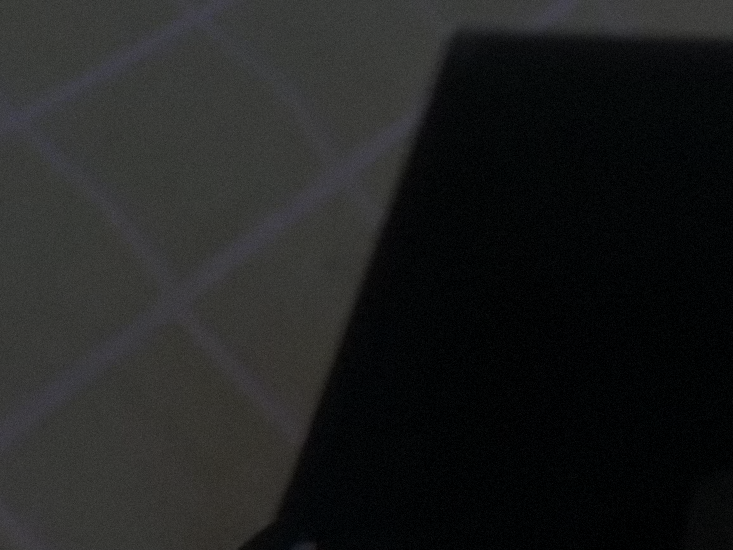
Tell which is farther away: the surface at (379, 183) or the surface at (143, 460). the surface at (379, 183)
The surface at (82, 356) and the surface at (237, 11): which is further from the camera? the surface at (237, 11)
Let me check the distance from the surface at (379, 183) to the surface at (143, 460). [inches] 3.0 inches
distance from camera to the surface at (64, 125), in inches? 9.6 inches
